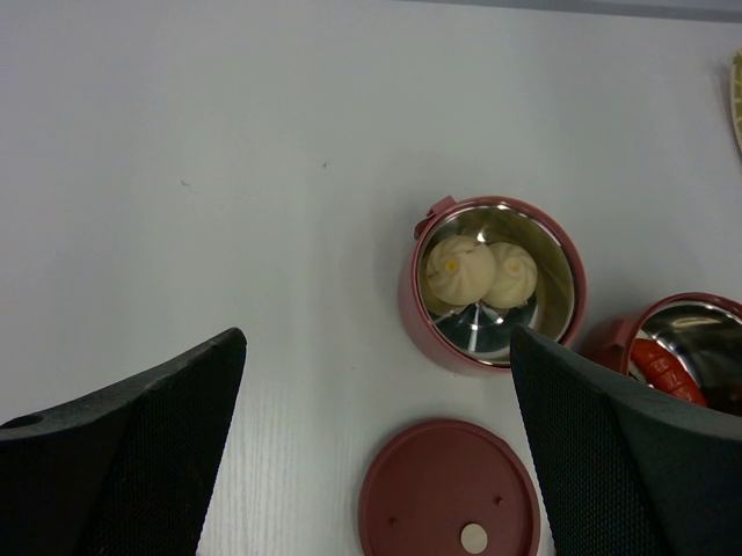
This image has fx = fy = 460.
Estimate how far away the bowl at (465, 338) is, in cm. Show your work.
Physical size ≈ 14.1 cm
Edge pixels: (492, 196), (492, 371)
Size in pixels = 371 - 196 = 175 px
Distance = focal length * physical size / size in pixels = 460 * 14.1 / 175 = 37.1 cm
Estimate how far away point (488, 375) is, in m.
0.398
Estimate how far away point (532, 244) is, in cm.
38.7
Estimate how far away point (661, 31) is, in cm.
53.1
